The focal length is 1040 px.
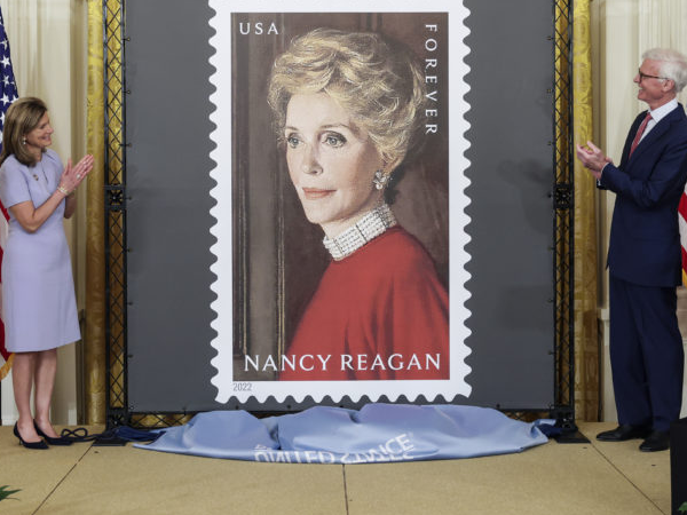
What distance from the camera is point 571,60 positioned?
525 cm

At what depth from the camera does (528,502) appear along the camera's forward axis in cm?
420

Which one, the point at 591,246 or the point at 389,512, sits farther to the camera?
the point at 591,246

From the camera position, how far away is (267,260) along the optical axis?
526 cm

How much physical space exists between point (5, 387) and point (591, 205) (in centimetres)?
338

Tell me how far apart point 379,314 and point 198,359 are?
0.94 metres

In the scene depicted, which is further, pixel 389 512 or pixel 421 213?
pixel 421 213

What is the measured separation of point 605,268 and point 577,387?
70 centimetres

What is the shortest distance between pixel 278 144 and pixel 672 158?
1.92 m

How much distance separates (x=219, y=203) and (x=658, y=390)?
2357 mm

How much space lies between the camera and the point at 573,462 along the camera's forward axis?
4.82 m

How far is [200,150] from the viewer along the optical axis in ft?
17.1

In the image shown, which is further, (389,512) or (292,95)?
(292,95)

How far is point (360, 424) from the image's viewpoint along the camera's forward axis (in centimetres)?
510

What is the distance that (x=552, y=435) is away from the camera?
5290 mm

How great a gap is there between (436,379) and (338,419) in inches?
21.2

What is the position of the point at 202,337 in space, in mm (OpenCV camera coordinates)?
(-711, 399, 5268)

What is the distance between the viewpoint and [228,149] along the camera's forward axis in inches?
205

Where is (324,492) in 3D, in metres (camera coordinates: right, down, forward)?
(-0.08, 0.98, 4.38)

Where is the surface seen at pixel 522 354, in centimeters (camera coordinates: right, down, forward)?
(91, 49, 527)

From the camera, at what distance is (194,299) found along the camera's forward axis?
526 cm
